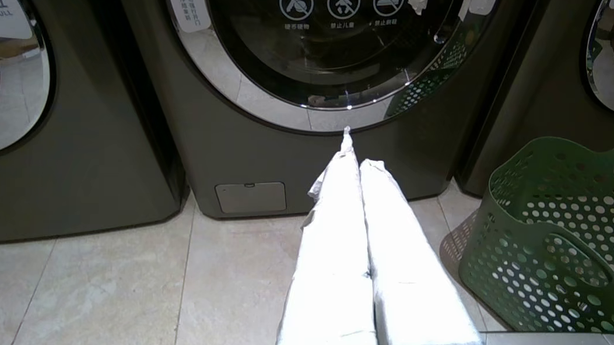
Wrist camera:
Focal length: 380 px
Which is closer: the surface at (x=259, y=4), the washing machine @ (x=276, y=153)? The surface at (x=259, y=4).
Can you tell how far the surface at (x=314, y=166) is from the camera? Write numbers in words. Eighty-six centimetres.
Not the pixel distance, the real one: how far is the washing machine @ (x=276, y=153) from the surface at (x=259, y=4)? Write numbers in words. Thirty-one centimetres.
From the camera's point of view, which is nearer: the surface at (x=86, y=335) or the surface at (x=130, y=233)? The surface at (x=86, y=335).
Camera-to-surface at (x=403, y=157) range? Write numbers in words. Eighty-seven centimetres.
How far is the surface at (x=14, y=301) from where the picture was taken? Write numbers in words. Eighty-four centimetres.
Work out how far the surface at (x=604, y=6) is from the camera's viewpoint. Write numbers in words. Sixty-two centimetres.
